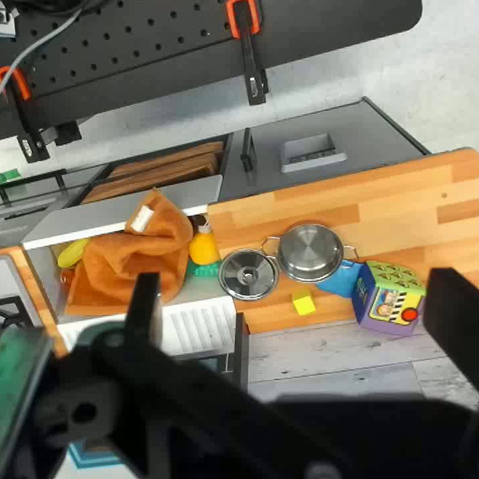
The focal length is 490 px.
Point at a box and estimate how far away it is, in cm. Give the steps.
Position in the image: (389, 293)
Opposite edges: (380, 331), (397, 265)
Size in pixels = √((397 − 380)² + (331 − 265)²) = 68 px
Physical size ≈ 10.4 cm
Distance = focal length × physical size / size in pixels = 490 × 10.4 / 68 = 74.9 cm
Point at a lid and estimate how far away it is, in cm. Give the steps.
Position in the image: (247, 268)
Opposite edges: (228, 256), (267, 294)
Size in pixels = √((267 − 228)² + (294 − 256)²) = 54 px
Physical size ≈ 8.8 cm
Distance = focal length × physical size / size in pixels = 490 × 8.8 / 54 = 79.9 cm
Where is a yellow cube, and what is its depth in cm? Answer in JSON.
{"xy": [303, 301], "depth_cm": 77.5}
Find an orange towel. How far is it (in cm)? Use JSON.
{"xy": [129, 253], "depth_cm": 79.7}
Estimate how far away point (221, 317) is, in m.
0.821
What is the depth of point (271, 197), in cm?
74.2
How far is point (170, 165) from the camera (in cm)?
109.0
